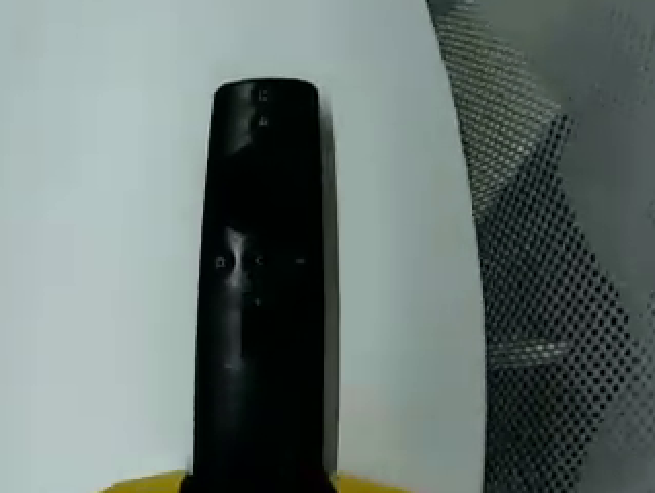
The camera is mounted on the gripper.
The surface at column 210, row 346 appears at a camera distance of 0.117 m.
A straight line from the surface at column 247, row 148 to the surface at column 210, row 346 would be 0.061 m long.
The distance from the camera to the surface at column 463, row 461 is 0.137 m.
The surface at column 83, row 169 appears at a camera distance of 0.150 m.
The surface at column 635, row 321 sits 0.128 m from the camera.
